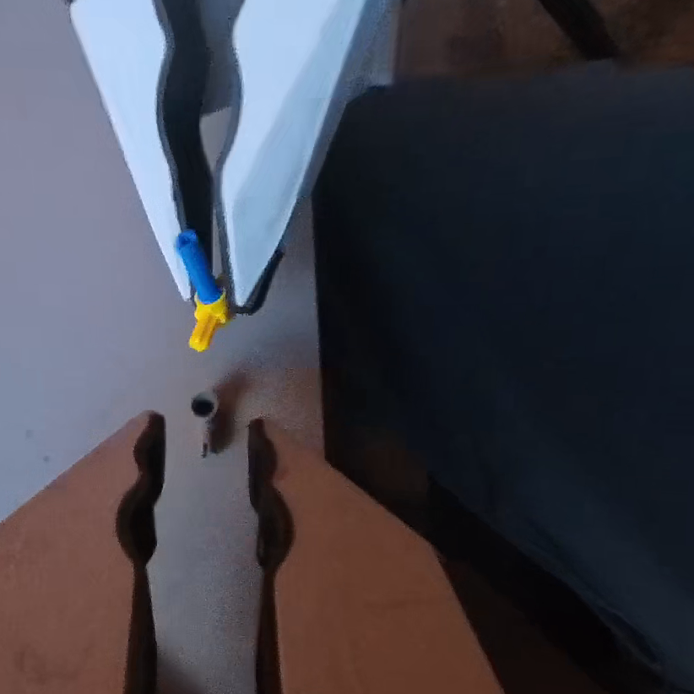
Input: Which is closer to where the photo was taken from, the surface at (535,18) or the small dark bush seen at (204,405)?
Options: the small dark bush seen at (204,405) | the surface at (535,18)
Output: the small dark bush seen at (204,405)
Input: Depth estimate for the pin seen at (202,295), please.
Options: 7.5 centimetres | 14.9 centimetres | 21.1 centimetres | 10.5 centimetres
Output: 14.9 centimetres
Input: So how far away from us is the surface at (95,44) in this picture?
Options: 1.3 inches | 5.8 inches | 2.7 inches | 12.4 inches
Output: 5.8 inches
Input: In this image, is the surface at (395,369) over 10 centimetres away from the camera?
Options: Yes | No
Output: Yes
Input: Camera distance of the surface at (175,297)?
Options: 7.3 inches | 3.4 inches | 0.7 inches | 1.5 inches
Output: 7.3 inches
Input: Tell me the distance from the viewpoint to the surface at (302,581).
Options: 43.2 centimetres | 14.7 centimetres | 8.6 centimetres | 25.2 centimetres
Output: 8.6 centimetres
